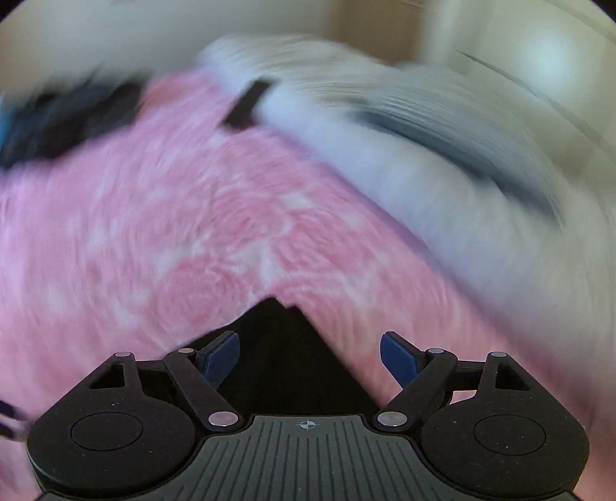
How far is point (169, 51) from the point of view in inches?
48.54

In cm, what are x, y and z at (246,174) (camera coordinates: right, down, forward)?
(-8.9, -14.3, 44.0)

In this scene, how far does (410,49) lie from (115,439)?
2.127m

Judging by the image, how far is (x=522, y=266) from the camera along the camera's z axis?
27.1 cm

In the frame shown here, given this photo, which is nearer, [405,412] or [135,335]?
[405,412]

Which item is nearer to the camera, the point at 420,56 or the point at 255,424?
the point at 255,424

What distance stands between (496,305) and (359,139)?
1.074ft

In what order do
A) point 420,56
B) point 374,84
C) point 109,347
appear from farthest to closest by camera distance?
point 420,56
point 374,84
point 109,347

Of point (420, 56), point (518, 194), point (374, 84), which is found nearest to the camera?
point (518, 194)

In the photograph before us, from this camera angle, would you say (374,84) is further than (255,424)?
Yes

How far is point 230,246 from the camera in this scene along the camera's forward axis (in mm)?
346

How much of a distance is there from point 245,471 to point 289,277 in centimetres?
29.1

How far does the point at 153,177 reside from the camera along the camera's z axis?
0.417m

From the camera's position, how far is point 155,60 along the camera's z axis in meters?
1.228

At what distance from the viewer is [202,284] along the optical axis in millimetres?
305

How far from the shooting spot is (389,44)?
1506 millimetres

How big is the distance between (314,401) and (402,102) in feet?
1.453

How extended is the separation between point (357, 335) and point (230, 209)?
0.235m

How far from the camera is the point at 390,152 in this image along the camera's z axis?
399mm

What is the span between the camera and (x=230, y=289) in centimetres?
30.9

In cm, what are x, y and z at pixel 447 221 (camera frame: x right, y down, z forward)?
(19.5, -5.8, 35.0)

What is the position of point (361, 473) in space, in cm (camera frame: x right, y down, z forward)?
(1.1, 3.7, 4.1)

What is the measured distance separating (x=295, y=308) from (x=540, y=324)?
30.1cm
